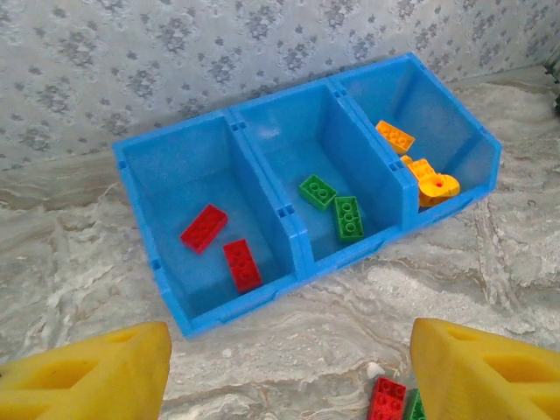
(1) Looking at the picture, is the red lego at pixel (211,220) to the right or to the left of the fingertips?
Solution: Left.
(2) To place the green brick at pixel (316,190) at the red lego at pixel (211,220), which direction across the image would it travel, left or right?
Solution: Left.
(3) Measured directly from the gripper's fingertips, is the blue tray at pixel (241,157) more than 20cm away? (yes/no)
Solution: Yes.
